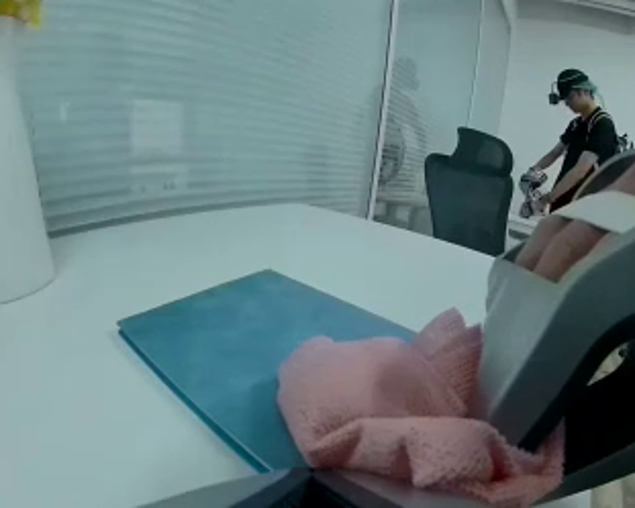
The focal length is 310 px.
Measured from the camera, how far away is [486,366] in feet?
0.33

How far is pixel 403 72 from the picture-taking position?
1047 mm

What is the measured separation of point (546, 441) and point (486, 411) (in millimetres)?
28

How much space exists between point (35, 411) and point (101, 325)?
89mm

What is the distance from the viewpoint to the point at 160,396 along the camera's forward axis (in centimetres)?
14.6

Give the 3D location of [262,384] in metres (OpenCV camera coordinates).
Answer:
(-0.031, 0.072, 0.158)

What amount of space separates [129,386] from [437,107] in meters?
1.57

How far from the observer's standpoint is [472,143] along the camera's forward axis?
111.6 cm

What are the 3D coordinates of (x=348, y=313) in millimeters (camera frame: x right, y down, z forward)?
(25, 47, 246)

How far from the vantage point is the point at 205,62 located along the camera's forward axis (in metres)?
0.51

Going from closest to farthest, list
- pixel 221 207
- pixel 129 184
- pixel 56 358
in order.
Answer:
pixel 56 358 < pixel 129 184 < pixel 221 207

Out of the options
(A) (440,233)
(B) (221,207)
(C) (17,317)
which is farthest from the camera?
(A) (440,233)

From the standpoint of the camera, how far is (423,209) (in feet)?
4.85

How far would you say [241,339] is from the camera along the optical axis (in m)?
0.20

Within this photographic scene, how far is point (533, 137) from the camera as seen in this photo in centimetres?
255.2

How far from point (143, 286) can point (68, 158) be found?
0.29 m

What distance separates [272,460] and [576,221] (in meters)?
0.15

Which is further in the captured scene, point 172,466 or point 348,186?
point 348,186

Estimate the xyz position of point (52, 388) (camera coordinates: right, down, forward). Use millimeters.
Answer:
(-158, 72, 134)

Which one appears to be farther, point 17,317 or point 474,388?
point 17,317

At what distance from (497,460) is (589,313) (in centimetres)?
5.5

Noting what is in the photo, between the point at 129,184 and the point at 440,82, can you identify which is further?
the point at 440,82

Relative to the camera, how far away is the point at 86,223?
0.42 m
